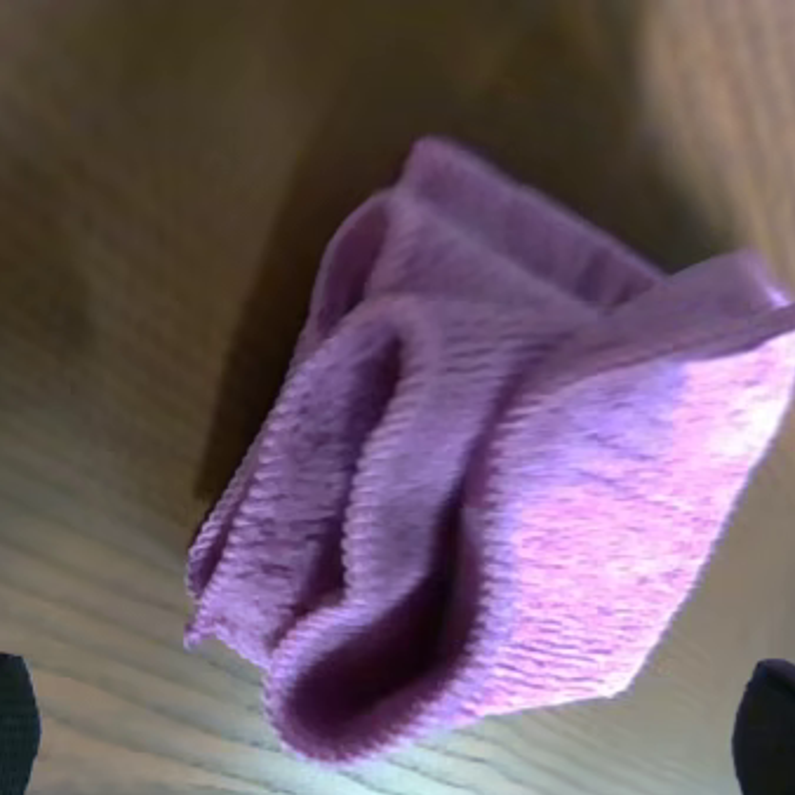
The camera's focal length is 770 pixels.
lateral offset of the cloth @ (462, 525) from the gripper fingers in centimetres?

right 1.4

Would the hand remain short of the cloth @ (462, 525) following a 2 cm forward move along its axis? (Y/N)

Y

